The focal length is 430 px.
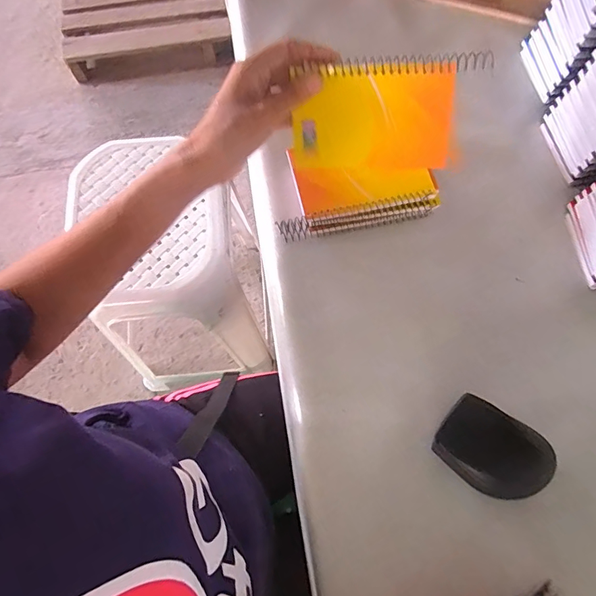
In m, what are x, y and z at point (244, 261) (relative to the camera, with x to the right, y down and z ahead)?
(-0.159, -0.109, 1.269)

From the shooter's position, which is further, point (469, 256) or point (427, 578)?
point (469, 256)

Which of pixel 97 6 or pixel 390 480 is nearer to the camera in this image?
pixel 390 480

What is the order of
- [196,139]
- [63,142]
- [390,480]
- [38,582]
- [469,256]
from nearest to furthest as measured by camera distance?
1. [38,582]
2. [196,139]
3. [390,480]
4. [469,256]
5. [63,142]

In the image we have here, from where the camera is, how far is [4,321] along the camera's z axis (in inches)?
11.97

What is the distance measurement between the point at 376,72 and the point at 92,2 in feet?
4.963

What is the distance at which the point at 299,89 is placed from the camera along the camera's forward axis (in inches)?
13.80

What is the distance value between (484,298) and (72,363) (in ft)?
3.610

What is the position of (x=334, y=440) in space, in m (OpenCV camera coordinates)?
(0.032, 0.126, 0.381)

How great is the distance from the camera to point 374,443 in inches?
14.79

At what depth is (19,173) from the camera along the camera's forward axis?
1.335 meters

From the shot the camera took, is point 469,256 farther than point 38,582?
Yes

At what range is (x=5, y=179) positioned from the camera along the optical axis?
132.3 centimetres

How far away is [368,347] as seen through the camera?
0.402m

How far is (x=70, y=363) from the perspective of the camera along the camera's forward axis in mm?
1160

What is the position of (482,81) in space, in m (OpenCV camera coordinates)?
(0.208, -0.244, 0.484)

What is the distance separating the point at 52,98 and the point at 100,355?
2.922ft

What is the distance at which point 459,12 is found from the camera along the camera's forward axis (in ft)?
1.714

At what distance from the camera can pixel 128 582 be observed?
21.6 cm

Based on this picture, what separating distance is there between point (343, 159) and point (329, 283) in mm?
117

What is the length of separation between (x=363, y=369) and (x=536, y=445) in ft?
0.490

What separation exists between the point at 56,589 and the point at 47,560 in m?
0.012

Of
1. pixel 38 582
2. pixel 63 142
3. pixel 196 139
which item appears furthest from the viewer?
pixel 63 142
